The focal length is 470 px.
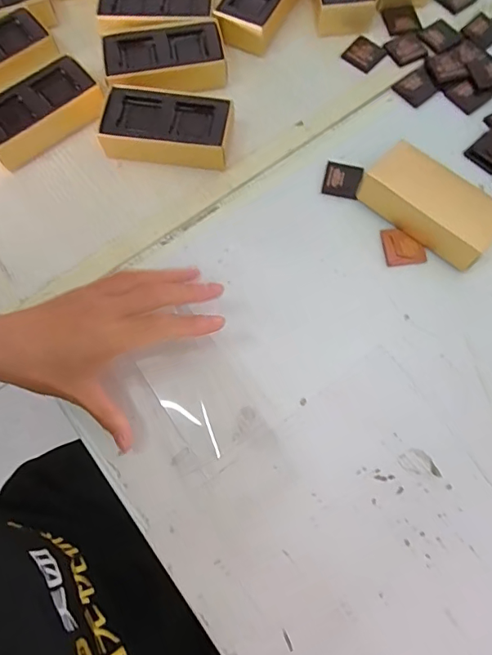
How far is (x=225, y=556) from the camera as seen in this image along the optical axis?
1.063ft

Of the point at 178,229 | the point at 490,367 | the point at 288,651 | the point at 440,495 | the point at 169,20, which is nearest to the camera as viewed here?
the point at 288,651

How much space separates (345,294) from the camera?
15.44 inches

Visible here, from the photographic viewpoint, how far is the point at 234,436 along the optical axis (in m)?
0.353

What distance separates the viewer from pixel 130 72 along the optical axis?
1.456ft

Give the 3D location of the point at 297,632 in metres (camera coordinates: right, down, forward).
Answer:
(0.034, 0.206, 0.308)

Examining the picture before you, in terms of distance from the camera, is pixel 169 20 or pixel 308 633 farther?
pixel 169 20

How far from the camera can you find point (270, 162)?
17.38 inches

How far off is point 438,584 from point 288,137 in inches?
15.52

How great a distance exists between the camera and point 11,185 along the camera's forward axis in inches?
17.24

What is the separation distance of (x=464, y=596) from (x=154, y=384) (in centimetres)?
26.5

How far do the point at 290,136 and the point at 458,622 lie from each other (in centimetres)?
42.0

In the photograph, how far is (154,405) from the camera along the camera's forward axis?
353 mm

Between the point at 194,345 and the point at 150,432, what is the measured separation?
0.075 metres

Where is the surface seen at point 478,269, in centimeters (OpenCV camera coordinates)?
(19.7, -4.9, 39.8)

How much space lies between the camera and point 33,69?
1.459 ft

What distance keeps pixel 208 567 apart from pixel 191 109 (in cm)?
38.2

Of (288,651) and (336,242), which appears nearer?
(288,651)

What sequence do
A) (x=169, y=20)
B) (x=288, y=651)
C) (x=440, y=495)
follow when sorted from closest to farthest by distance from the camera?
1. (x=288, y=651)
2. (x=440, y=495)
3. (x=169, y=20)

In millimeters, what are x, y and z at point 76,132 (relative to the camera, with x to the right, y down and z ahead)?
(-162, -186, 449)

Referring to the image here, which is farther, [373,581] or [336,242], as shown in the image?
[336,242]

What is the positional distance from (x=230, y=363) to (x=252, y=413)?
43 mm

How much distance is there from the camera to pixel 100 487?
0.522 m
